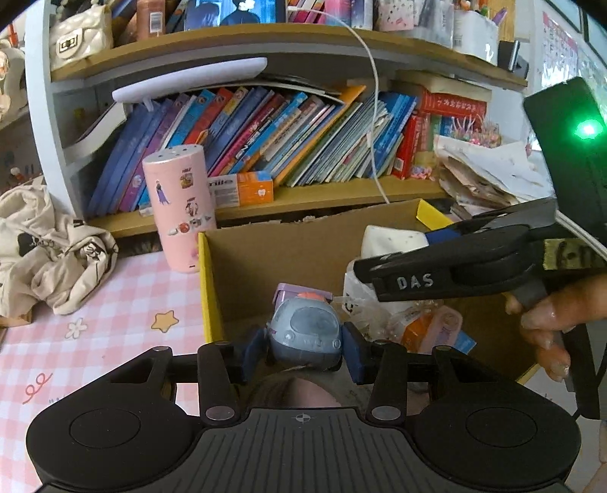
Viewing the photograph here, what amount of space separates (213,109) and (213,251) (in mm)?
291

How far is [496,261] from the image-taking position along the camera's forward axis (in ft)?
0.32

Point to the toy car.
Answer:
(305, 334)

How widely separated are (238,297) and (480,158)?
49.8 cm

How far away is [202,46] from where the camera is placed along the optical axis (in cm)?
32.4

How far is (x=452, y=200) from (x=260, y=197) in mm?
385

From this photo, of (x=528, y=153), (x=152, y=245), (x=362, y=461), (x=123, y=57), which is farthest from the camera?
(x=528, y=153)

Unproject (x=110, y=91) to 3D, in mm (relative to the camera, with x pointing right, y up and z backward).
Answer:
(-443, 388, -445)

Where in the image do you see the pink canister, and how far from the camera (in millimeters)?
(178, 207), 315 millimeters

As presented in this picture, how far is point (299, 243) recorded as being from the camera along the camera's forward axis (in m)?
0.27

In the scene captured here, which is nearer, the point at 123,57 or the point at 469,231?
the point at 469,231

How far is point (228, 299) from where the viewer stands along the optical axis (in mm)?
280

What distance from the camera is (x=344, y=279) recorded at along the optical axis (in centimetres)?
29.5

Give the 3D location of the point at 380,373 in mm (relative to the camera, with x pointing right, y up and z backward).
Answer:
(23, -34, -80)

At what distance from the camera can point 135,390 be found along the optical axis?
63 mm

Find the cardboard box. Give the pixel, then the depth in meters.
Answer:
[304,258], 0.280 meters

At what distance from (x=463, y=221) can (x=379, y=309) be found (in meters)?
0.11

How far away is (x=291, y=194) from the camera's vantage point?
1.582ft

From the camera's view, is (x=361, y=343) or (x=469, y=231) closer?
(x=361, y=343)

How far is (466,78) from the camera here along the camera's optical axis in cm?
46.4
